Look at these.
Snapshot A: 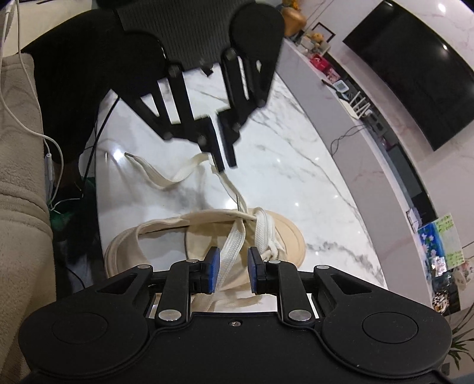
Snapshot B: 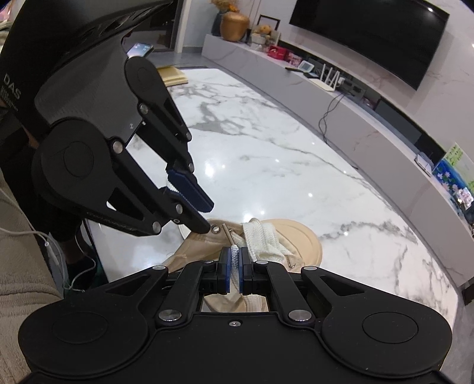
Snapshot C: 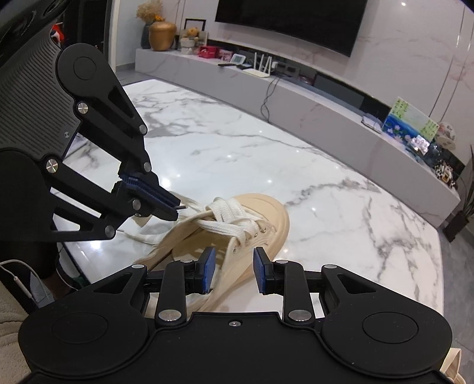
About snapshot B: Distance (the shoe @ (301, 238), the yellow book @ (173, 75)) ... 60.5 cm.
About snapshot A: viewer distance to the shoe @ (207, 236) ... 23.7 cm.
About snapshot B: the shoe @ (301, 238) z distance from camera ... 24.9 cm.
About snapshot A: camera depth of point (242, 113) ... 16.2 cm.
